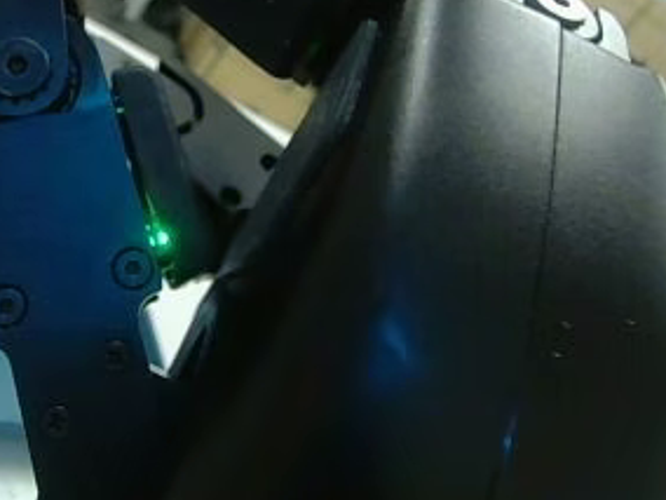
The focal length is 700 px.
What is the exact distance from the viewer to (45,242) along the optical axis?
0.07 m

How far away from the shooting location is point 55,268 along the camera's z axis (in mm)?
76

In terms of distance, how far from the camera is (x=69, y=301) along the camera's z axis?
3.03 inches

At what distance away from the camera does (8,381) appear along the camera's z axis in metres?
0.21
